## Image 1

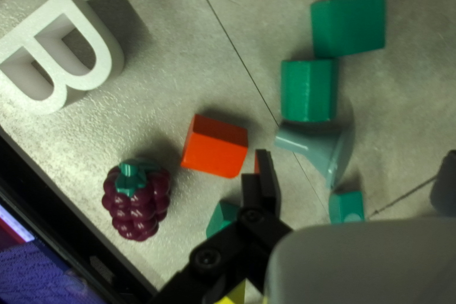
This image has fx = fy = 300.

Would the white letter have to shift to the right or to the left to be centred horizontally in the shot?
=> right
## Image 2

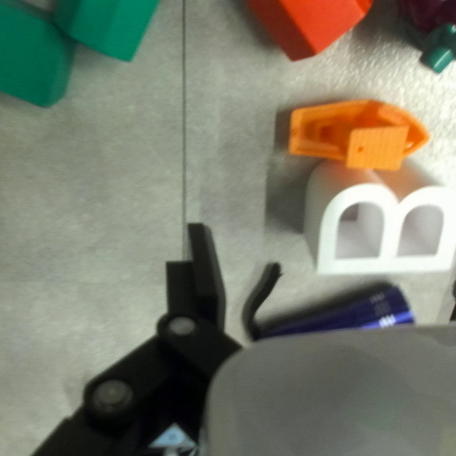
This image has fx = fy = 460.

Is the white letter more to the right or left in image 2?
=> right
